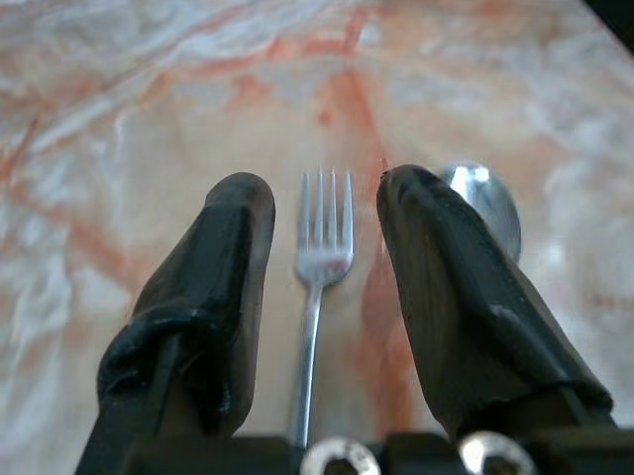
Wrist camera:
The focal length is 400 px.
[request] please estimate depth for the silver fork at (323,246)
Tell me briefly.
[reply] I'd estimate 168 millimetres.
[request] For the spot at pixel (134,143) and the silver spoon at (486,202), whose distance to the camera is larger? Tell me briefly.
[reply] The spot at pixel (134,143) is further.
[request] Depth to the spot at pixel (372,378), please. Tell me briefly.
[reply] Around 130 millimetres.
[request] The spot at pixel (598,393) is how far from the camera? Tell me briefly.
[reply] About 61 millimetres from the camera.
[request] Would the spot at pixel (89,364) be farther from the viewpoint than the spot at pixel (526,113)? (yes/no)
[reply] no
